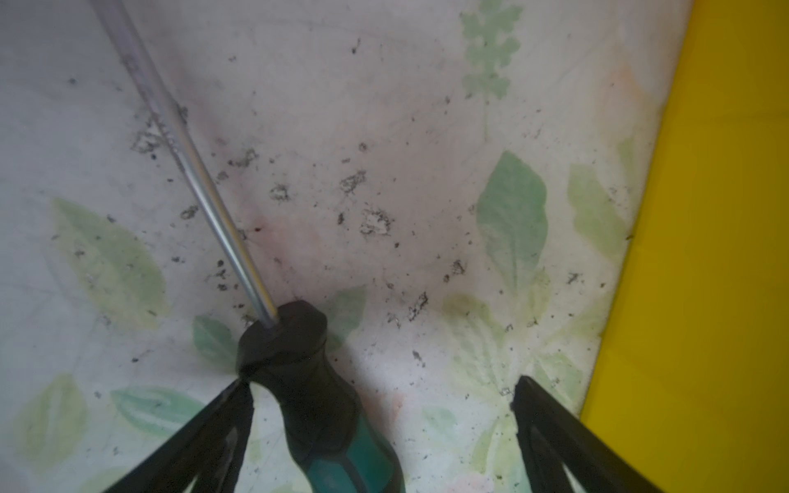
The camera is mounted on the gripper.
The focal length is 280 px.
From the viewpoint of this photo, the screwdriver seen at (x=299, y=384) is 3 inches away.
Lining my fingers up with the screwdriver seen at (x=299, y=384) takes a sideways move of 1 inch left.
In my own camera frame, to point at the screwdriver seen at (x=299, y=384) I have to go up.
